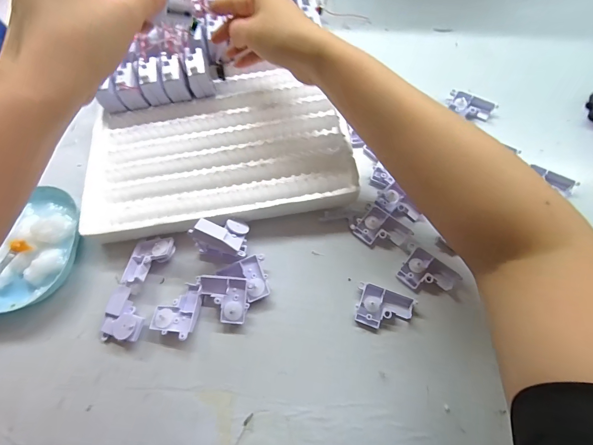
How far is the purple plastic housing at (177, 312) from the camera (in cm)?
27.7
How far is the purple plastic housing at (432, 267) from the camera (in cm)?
27.5
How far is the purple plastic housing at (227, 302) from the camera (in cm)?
27.7
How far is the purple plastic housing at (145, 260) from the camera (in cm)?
29.6
